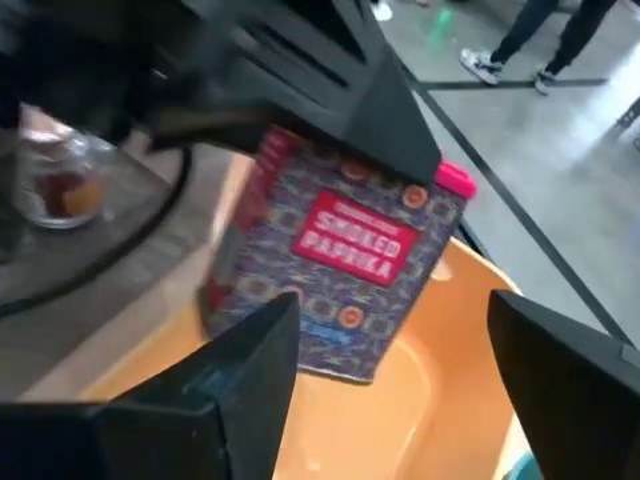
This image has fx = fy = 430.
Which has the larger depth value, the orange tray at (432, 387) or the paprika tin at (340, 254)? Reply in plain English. Farther: the orange tray
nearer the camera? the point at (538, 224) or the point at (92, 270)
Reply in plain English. Closer: the point at (92, 270)
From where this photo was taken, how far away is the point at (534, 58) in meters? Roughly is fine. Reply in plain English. 2.85 m or so.
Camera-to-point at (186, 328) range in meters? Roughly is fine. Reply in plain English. About 0.21 m from the camera.
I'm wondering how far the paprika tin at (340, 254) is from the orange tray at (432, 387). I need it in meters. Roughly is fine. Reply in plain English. My estimate is 0.15 m.
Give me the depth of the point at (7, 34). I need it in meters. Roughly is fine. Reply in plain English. Estimated at 0.09 m.
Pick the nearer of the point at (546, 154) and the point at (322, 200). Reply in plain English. The point at (322, 200) is the nearer one.
